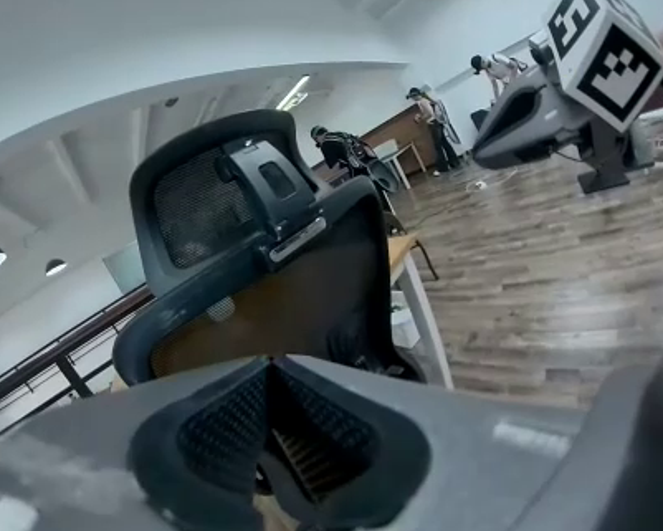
Could you estimate how much farther pixel x=293, y=326 is from the camera than pixel x=324, y=411?
Answer:
31.1cm.
closer to camera: pixel x=291, y=177 or pixel x=369, y=368?
Answer:
Pixel x=291, y=177.
How far is pixel x=212, y=172 from me, looking through this camera?
Answer:
26.9cm.
What's the camera depth reading for pixel x=331, y=402?
Answer:
7.8cm.
